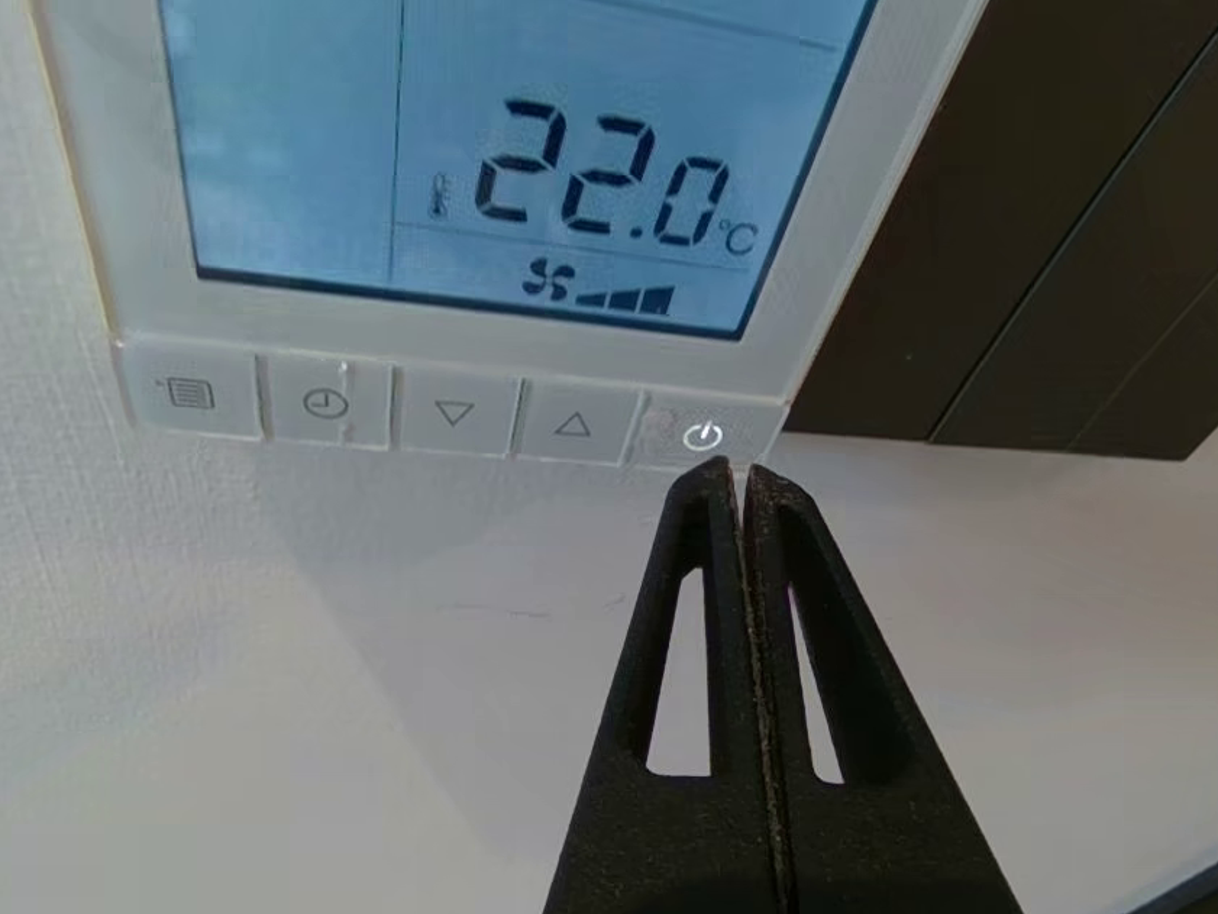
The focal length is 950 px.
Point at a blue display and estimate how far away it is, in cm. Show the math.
Pixel: (503, 151)
Edges: (183, 164), (807, 164)
Span in the image = 807 - 183 = 624 px
Real span ≈ 6.4 cm
Distance from the camera = focal length * real span / span in the image = 950 * 6.4 / 624 = 9.7 cm
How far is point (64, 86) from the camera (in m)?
0.085
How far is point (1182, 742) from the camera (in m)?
0.308
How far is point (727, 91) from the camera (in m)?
0.094
